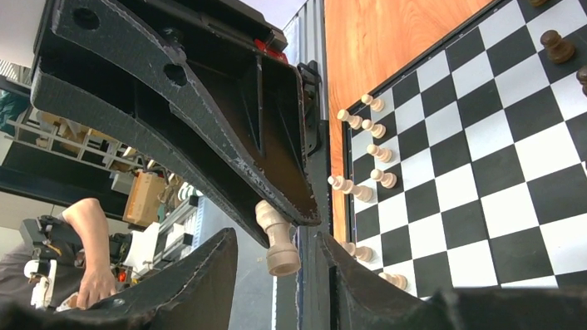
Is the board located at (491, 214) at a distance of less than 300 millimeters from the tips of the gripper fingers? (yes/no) Yes.
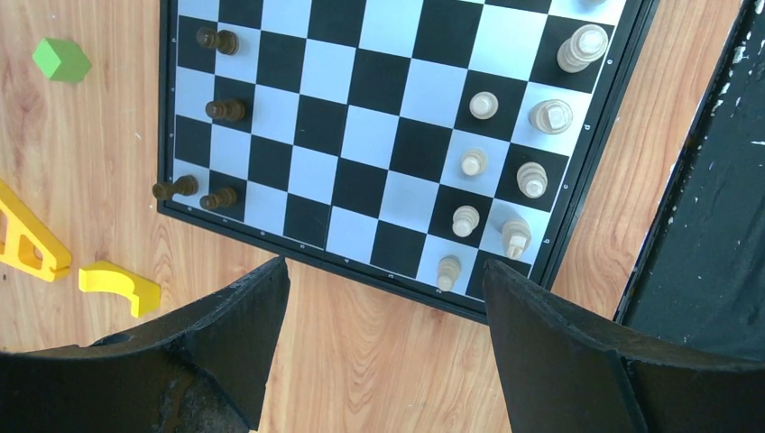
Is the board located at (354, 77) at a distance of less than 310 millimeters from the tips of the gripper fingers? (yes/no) Yes.
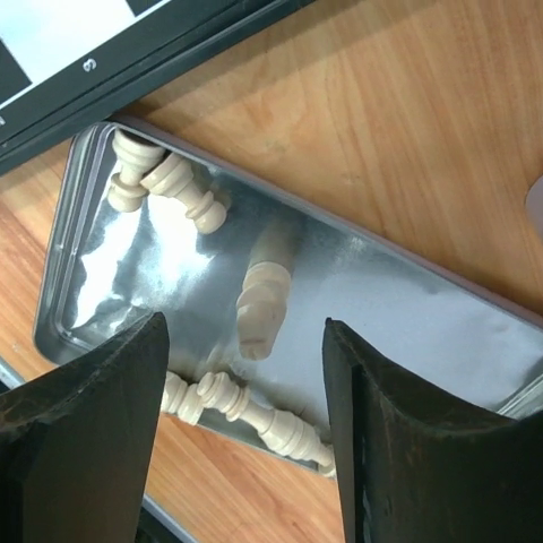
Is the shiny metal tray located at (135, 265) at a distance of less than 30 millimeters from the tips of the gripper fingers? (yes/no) No.
